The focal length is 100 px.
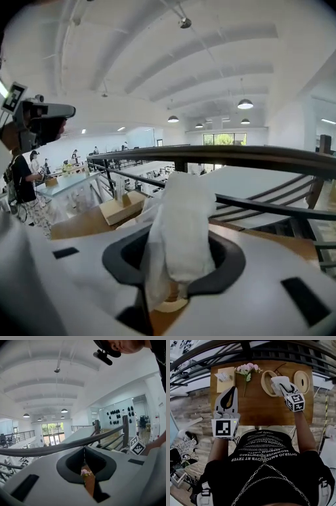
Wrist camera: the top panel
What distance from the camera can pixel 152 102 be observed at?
468.6 centimetres

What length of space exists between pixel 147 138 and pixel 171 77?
3.908m

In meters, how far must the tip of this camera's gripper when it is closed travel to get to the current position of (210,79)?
4.513

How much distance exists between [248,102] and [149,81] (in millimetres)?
3542

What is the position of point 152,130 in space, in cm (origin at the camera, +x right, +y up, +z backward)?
(-101.3, 237.8, -616.0)

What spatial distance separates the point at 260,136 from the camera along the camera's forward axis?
4521mm

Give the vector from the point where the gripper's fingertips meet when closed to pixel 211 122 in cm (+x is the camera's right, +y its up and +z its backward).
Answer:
(277.4, 308.7, -570.2)

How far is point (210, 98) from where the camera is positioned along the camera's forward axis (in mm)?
3983

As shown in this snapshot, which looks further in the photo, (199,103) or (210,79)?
(199,103)

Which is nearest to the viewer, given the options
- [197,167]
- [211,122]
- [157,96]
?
[157,96]

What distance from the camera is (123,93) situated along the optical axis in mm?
3625

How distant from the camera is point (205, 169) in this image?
26.212ft

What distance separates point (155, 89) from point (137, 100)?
109.5cm

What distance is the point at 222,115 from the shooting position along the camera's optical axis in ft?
16.271

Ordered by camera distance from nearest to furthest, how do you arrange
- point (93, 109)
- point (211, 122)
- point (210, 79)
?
point (210, 79), point (93, 109), point (211, 122)

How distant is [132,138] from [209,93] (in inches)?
220.96

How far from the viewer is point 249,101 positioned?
6.795 ft

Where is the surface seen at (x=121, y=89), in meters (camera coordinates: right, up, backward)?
(-1.999, 3.259, -3.375)

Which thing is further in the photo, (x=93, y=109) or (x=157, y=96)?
(x=157, y=96)

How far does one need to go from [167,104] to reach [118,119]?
2.712 m

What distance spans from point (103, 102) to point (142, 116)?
1946mm

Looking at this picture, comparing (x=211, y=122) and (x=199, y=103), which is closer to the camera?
(x=199, y=103)

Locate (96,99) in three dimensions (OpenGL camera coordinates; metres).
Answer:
(-3.009, 2.820, -3.217)

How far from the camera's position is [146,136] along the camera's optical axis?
6365 millimetres

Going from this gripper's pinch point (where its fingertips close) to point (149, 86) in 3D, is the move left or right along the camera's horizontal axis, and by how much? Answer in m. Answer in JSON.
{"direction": "left", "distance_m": 0.824}

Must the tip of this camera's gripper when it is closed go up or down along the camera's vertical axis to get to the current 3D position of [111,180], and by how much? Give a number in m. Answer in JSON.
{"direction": "down", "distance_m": 0.132}

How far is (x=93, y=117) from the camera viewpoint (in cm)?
351.8
